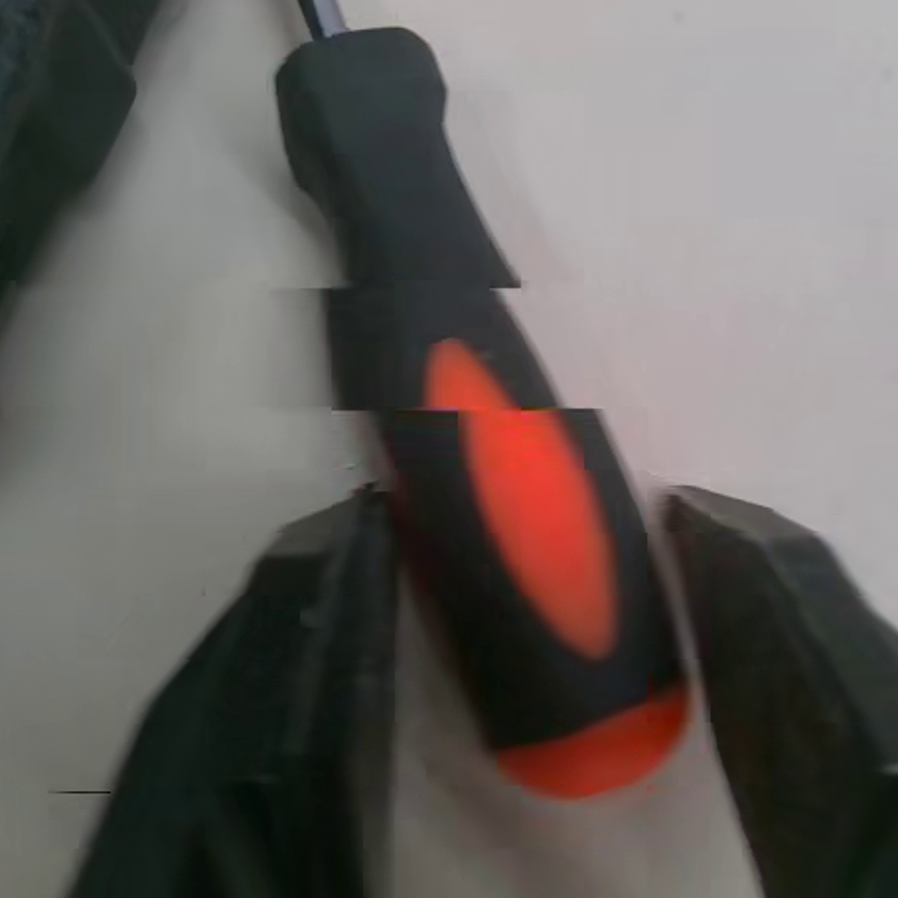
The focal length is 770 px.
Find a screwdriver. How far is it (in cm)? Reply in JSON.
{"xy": [529, 547], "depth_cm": 8.3}
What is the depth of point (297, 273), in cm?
11.1
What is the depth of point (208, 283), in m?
0.11
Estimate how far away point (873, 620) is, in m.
0.07
